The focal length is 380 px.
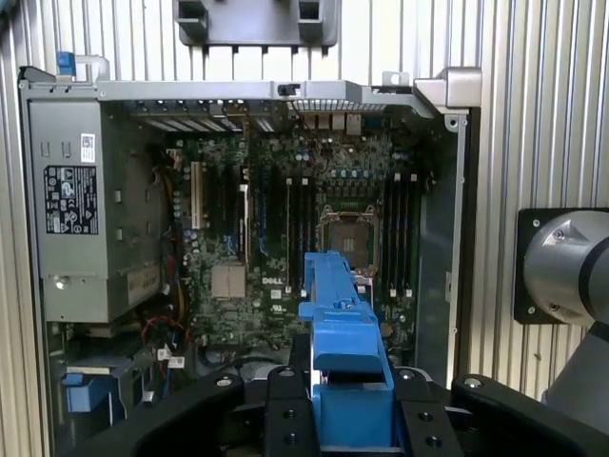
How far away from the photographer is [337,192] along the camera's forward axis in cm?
48.7

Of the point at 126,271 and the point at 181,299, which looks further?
the point at 181,299

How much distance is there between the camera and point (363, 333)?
0.12 metres

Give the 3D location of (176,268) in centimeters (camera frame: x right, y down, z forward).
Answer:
(-15.1, 4.2, 44.7)

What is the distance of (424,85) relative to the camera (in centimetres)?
33.2

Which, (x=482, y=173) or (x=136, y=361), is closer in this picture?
(x=136, y=361)

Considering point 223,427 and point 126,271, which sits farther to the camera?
point 126,271

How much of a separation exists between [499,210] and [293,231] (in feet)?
0.92

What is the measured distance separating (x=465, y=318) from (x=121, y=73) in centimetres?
51.0

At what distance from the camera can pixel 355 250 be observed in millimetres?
496

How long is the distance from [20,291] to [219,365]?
31.2 cm

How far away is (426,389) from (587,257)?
424 millimetres

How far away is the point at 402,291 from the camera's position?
497 millimetres

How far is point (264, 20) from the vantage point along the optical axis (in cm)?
48.2

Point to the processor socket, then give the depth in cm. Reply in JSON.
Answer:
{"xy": [344, 233], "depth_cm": 49.4}

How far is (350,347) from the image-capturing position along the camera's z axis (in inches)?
4.34

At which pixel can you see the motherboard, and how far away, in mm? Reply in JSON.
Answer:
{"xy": [286, 248], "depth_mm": 498}

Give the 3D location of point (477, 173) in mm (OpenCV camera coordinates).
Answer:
(158, -55, 343)

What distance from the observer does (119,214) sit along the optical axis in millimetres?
378
